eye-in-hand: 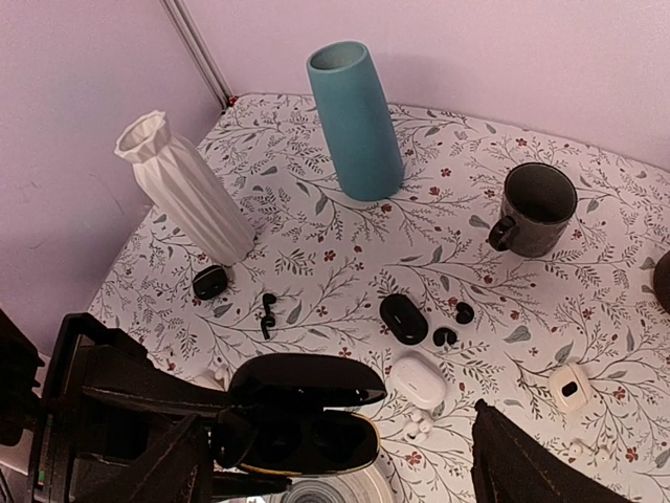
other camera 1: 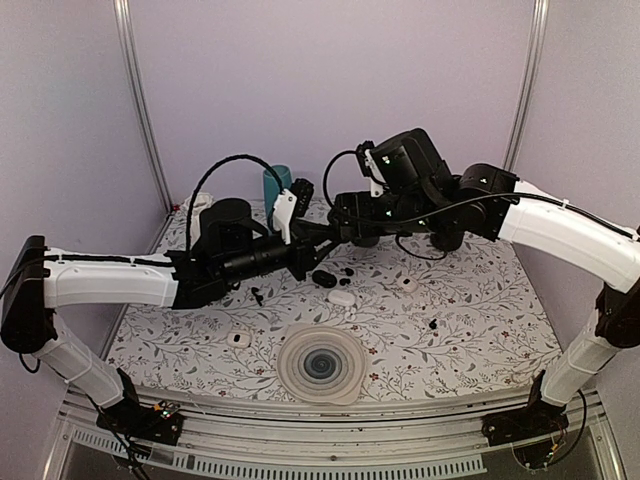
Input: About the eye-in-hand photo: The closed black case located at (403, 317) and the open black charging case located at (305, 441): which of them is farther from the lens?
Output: The closed black case
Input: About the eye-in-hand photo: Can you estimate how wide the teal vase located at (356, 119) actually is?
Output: 81 millimetres
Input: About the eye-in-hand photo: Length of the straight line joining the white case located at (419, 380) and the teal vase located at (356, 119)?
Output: 295 millimetres
